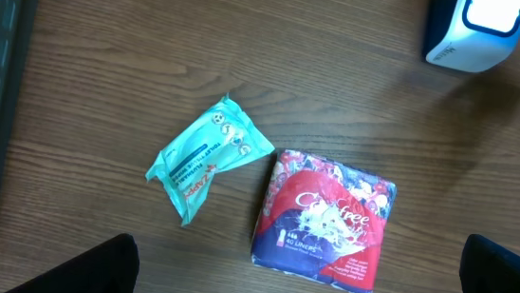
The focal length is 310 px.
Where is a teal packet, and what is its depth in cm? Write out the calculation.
Location: (221, 143)
Edge pixels: (167, 192), (251, 121)
Size in pixels = √((251 - 167)² + (192 - 121)²) = 110 px
True size ≈ 11.8 cm
Depth = focal length × true size / size in pixels = 310 × 11.8 / 110 = 33.3 cm
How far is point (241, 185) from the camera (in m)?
0.354
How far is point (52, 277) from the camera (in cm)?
6.7
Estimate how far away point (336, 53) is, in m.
0.388
